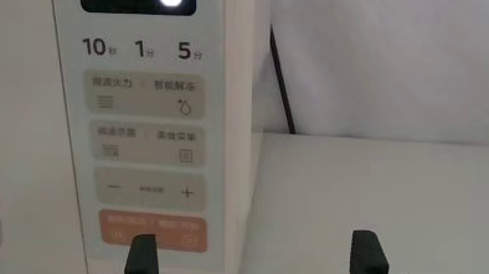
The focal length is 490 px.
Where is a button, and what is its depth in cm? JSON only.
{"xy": [179, 191], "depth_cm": 24.9}
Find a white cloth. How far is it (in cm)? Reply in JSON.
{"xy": [449, 3], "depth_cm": 47.7}
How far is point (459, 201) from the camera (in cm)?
43.9
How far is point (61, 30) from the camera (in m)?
0.224
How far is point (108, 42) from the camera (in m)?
0.223
